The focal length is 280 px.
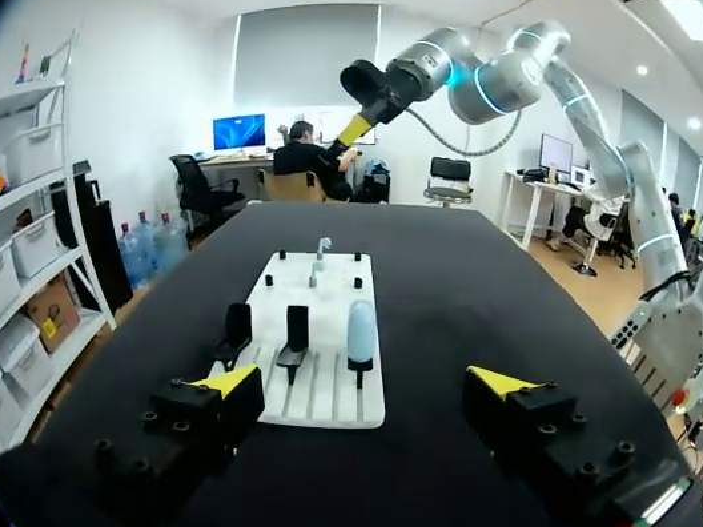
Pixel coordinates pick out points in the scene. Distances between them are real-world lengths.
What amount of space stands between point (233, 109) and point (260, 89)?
0.38 m

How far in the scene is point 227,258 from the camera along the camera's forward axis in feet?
1.47

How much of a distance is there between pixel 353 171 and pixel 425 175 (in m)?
0.74

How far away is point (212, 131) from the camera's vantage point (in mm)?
2714

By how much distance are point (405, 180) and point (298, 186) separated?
54.73 inches

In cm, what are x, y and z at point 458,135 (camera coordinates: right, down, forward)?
(110.0, -134.2, 254.6)

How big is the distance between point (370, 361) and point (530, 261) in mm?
425

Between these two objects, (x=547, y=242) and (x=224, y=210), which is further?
(x=547, y=242)

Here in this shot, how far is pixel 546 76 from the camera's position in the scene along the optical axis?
18.52 inches

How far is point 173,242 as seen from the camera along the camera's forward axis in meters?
1.72

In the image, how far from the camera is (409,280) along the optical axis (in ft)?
1.31

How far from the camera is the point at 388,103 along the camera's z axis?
32.3 cm

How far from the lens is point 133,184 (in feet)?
5.66

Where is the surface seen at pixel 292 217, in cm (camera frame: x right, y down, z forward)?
(-14.1, -10.9, 65.3)

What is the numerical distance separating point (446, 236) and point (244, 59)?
317.0cm

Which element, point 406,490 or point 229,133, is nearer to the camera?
point 406,490

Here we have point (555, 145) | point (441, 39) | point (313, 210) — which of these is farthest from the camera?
point (555, 145)

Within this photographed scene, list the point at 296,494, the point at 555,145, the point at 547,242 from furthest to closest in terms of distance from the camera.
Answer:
the point at 547,242 > the point at 555,145 > the point at 296,494

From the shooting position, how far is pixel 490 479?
0.14 metres

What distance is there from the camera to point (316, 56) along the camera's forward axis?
232.8cm

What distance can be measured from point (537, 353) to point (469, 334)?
8.6cm

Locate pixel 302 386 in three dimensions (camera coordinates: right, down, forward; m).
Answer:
(-0.042, 0.105, 0.221)

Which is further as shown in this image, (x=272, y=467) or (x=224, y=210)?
(x=224, y=210)
